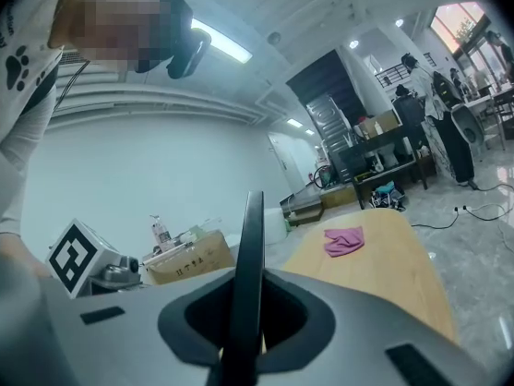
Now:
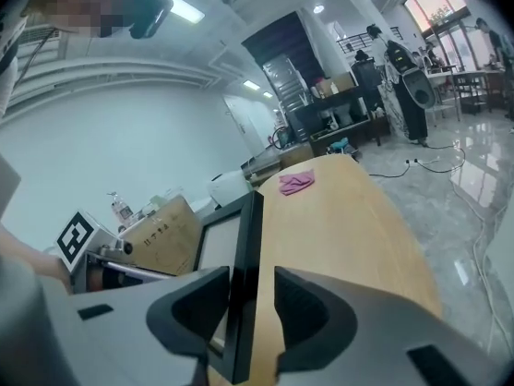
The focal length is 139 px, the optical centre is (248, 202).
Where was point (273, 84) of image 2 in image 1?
[316, 123]
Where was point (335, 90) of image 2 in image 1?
[379, 131]
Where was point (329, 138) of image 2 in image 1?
[374, 180]
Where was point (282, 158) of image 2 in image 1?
[324, 199]
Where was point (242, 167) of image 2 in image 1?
[281, 204]
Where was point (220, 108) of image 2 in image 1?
[264, 145]
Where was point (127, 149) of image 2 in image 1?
[176, 175]
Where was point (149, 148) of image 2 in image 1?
[196, 177]
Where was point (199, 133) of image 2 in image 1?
[243, 168]
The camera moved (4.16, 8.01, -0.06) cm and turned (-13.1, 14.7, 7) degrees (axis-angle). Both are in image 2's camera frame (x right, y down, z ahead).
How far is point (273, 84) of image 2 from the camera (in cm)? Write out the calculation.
Match in image 1: (316, 123)
Lens distortion: too large to triangulate
Estimated depth ≈ 209.2 cm
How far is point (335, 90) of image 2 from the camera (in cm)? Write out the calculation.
Match in image 1: (379, 131)
Lens distortion: too large to triangulate
Estimated depth ≈ 155.4 cm
